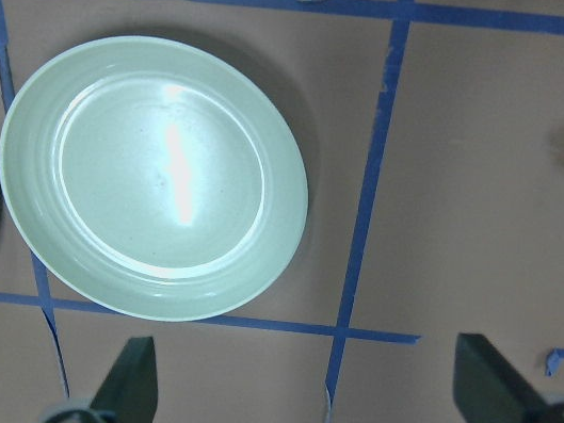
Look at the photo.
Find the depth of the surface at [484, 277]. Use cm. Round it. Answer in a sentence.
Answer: The distance between the lens and the surface at [484, 277] is 36 centimetres.
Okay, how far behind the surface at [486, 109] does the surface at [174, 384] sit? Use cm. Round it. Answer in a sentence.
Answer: Compared with the surface at [486, 109], the surface at [174, 384] is farther from the lens by 12 centimetres.
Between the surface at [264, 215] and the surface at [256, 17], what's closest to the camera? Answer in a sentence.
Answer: Depth-wise, of the surface at [264, 215] and the surface at [256, 17], the nearer is the surface at [256, 17].
